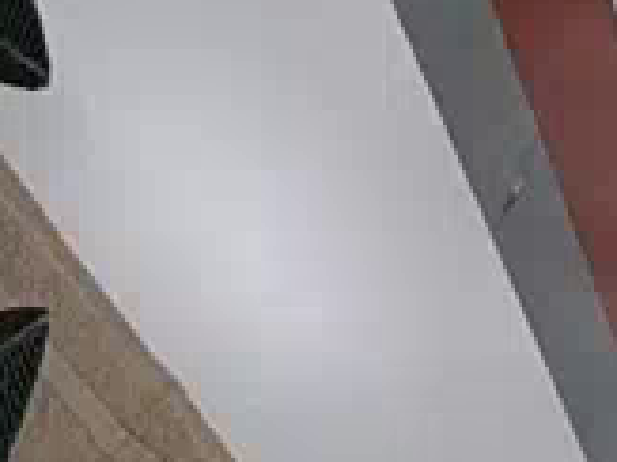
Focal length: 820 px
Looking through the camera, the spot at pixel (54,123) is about 28 cm away.
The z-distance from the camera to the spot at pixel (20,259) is 26 cm.
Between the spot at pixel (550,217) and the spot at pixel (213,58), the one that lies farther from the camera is the spot at pixel (550,217).
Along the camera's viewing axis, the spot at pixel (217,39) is 33 cm out.
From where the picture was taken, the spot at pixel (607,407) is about 277 cm away.
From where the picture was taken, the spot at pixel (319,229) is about 38 cm away.
